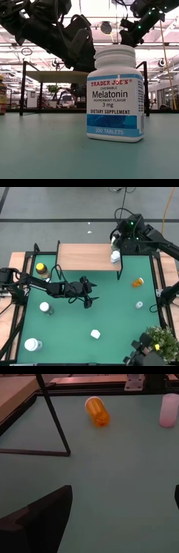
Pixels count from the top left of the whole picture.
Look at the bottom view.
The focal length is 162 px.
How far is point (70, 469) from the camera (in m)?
0.287
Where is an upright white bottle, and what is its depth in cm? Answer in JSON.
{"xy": [169, 410], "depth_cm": 31.3}
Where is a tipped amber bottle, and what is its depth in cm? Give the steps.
Position in the image: (97, 411)
Edge pixels: (89, 397), (104, 425)
Size in pixels = √((104 − 89)² + (425 − 397)²) = 32 px
True size ≈ 7.5 cm
Distance from the camera = focal length × true size / size in pixels = 162 × 7.5 / 32 = 38.0 cm
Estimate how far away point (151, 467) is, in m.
0.271
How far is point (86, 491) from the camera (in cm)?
25.2
